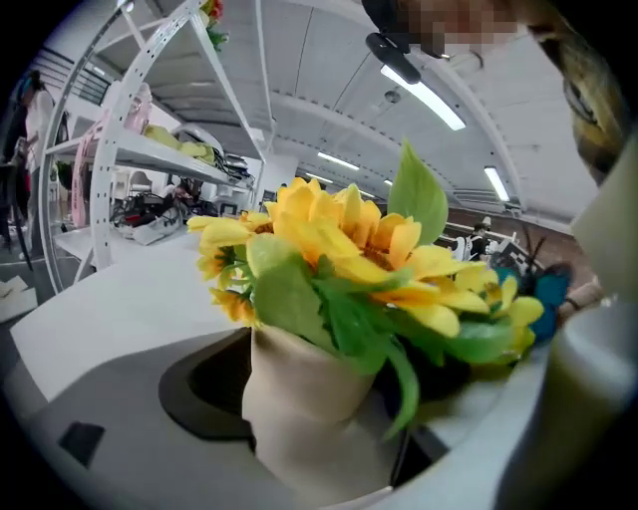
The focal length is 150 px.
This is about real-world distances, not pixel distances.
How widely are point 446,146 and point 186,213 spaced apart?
3839mm

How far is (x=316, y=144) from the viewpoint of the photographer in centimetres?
384.0

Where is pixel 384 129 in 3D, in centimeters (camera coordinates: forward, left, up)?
(231.6, -121.1, 243.7)

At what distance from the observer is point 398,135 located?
7.674 ft

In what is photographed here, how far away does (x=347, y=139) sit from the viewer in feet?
10.30

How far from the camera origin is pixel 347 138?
3.08m

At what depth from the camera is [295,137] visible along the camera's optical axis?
12.095 ft

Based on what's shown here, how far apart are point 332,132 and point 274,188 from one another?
299.0 centimetres

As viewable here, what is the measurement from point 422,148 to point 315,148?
9.872ft

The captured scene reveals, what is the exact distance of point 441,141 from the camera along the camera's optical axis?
1.91 m

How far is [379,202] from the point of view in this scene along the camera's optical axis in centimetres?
512.2

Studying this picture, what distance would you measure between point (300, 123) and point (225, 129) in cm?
283.1

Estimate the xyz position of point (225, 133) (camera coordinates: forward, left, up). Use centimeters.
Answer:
(99.1, 85.5, 107.8)

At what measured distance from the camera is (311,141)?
372.7 centimetres

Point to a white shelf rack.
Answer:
(129,149)
